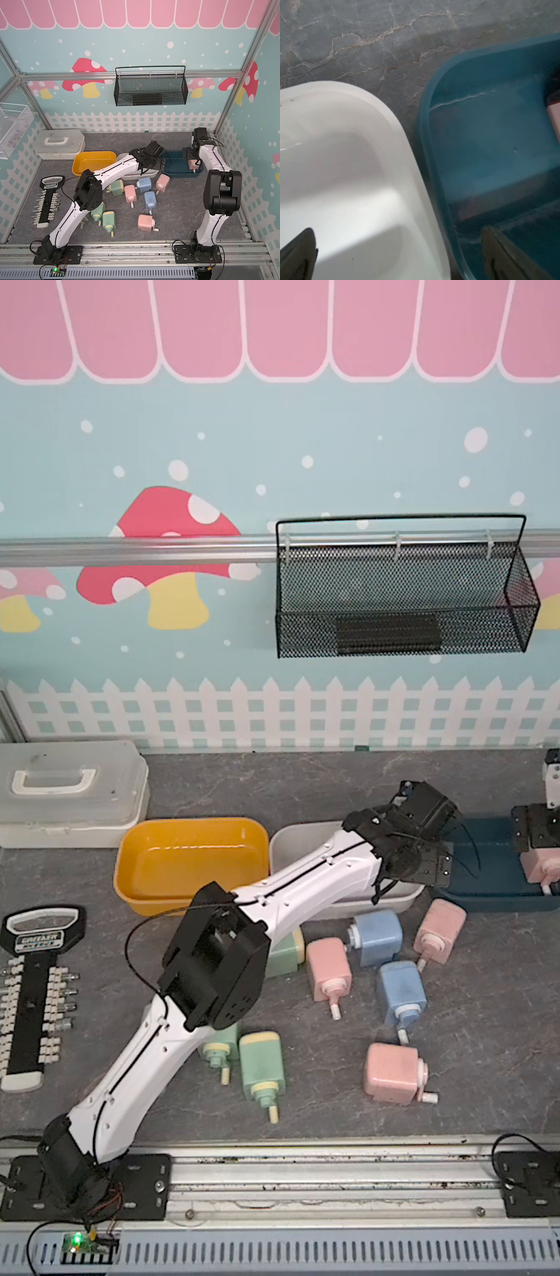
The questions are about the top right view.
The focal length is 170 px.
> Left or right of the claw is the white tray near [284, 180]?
left
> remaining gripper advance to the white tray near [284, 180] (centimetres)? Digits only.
5.5
